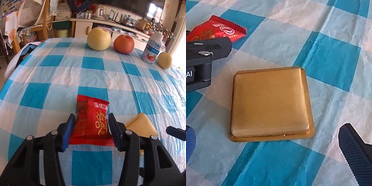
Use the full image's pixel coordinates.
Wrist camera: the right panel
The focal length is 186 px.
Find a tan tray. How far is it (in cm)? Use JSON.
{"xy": [271, 102], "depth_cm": 14.2}
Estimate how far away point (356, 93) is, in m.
0.150
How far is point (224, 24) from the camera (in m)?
0.188
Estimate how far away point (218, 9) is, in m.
0.237
